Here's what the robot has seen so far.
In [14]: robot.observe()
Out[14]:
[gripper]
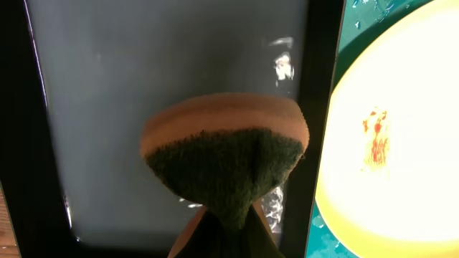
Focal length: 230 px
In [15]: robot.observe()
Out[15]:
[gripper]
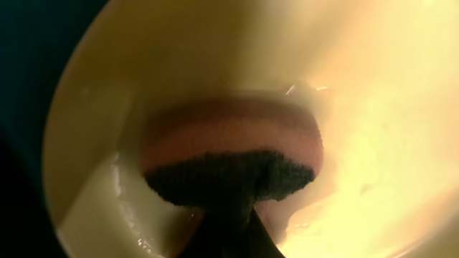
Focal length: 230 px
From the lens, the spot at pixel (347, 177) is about 9.3 cm away.
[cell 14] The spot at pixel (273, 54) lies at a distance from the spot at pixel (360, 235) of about 14.1 cm.
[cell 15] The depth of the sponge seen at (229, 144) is 7.2 cm.
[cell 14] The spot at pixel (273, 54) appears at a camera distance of 14.2 cm.
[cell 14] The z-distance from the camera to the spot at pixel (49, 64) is 15.2 cm.
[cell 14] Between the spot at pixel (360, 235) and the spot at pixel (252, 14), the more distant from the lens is the spot at pixel (360, 235).
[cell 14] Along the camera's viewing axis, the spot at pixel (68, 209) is 18.4 cm out.
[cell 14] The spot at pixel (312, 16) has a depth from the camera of 13.1 cm.
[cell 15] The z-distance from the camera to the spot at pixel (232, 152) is 7.3 cm.
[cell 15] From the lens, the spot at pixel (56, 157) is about 7.3 cm away.
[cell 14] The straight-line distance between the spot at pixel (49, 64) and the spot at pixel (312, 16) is 16.8 cm.
